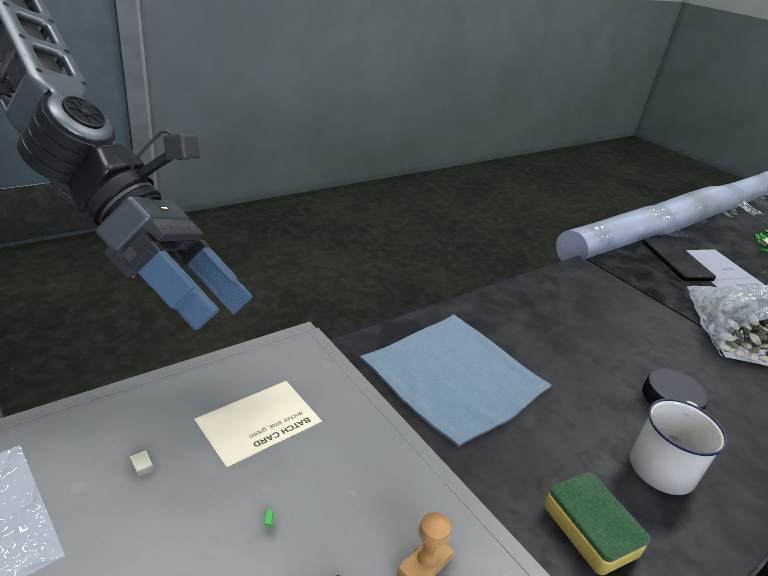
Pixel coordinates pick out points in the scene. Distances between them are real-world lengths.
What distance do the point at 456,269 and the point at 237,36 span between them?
1371mm

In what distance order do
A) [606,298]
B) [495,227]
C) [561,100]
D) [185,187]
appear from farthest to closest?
[561,100] → [495,227] → [185,187] → [606,298]

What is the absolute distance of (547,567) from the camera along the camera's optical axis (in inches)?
23.63

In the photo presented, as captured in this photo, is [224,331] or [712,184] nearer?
[224,331]

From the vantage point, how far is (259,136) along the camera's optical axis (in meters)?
2.751

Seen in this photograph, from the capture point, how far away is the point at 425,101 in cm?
325.1

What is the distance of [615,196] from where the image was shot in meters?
3.574

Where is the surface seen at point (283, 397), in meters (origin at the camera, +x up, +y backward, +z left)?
(-0.132, -0.698, 0.121)

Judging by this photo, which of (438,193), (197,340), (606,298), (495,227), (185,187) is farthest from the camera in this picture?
(438,193)

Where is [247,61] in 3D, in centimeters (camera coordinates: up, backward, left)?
(99.1, -253.1, 59.7)

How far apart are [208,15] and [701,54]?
3596 millimetres

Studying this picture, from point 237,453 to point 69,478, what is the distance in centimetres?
16.2

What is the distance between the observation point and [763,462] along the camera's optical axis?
0.765 m

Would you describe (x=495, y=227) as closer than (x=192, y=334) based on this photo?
No

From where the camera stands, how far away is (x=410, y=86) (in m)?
3.134

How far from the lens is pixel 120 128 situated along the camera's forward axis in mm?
2325

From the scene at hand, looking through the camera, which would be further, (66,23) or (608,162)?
(608,162)

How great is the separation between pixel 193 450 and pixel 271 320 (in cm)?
151.7

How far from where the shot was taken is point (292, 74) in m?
2.688

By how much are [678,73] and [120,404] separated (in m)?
4.812

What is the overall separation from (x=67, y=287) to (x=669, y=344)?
6.623ft

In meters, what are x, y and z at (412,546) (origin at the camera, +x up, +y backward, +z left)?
(-0.249, -0.557, -0.027)

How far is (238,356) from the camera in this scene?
0.751m
